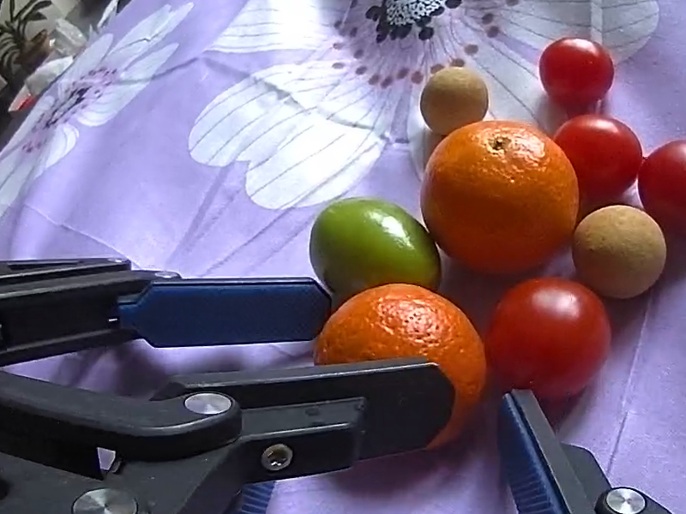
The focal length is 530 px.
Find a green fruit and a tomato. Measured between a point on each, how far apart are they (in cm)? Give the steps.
Green fruit: at (366, 243), depth ≈ 14.7 cm
Tomato: at (547, 340), depth ≈ 11.7 cm
Offset across the image ≈ 4.9 cm
Depth offset = 14.7 − 11.7 = 3.0 cm
Distance = √(offset across the image² + depth offset²) = √(4.9² + 3.0²) = 5.7 cm
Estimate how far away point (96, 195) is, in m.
0.218
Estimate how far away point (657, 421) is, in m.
0.109
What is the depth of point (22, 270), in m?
0.127
